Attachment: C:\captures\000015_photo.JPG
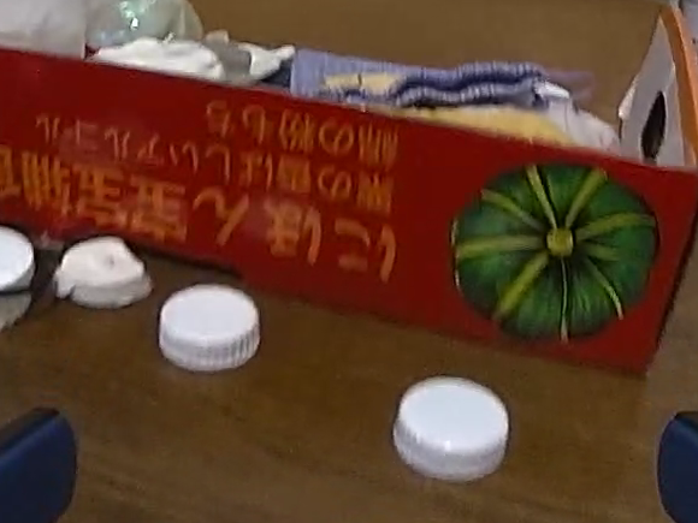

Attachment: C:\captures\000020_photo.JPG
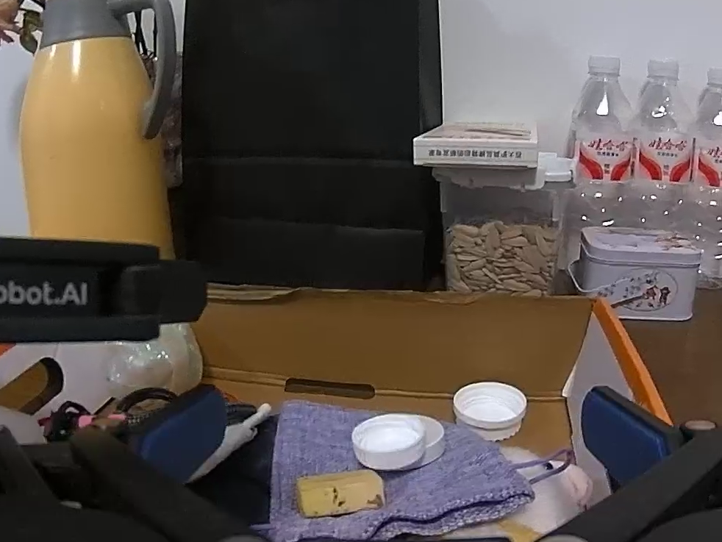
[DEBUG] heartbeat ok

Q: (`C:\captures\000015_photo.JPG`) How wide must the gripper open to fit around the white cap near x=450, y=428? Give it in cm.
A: Roughly 2.9 centimetres.
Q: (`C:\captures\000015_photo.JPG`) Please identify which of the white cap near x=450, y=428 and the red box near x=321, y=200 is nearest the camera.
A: The white cap, I think.
